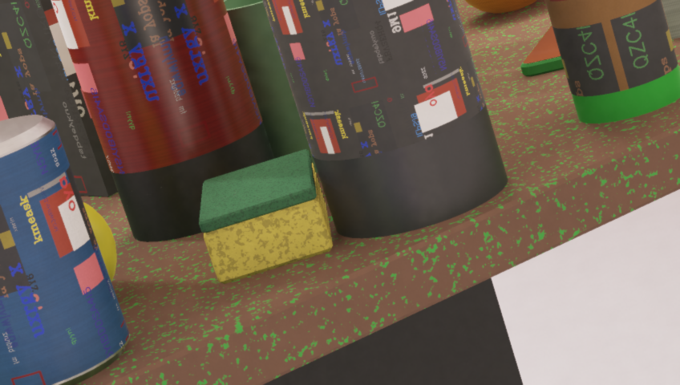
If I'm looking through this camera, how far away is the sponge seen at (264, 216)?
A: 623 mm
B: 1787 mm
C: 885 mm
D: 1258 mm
C
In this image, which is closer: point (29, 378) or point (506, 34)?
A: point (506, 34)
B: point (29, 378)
B
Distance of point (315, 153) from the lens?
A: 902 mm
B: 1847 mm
A
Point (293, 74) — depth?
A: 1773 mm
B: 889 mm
B
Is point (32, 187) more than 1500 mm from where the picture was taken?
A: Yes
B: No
B
